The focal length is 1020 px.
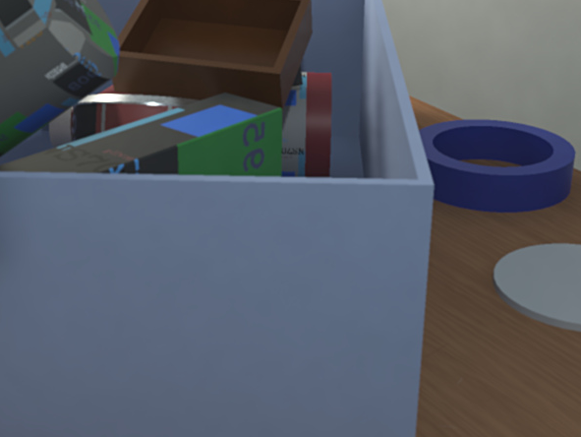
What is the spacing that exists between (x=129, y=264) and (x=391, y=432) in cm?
11.4

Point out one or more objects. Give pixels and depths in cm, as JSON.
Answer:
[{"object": "tray", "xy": [213, 37], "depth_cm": 57.7}]

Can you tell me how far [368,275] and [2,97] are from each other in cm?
15.0

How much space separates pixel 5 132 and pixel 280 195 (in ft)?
0.40

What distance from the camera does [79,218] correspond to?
34.1 centimetres

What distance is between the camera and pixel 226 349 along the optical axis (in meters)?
0.36

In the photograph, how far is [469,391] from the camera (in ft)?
1.44

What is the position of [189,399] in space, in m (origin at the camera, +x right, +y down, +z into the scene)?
(-0.037, 0.065, 0.370)

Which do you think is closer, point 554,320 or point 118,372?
point 118,372

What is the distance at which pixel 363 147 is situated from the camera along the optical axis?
2.189 ft

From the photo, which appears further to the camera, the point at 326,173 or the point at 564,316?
the point at 326,173

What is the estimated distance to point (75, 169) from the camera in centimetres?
42.1

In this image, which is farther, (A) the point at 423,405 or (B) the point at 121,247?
(A) the point at 423,405

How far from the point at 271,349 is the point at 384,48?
0.19m

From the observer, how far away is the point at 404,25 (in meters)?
1.23

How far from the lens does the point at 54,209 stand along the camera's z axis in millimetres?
340

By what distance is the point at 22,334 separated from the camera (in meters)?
0.36

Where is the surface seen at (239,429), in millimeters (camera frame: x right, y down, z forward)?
(-19, 77, 375)
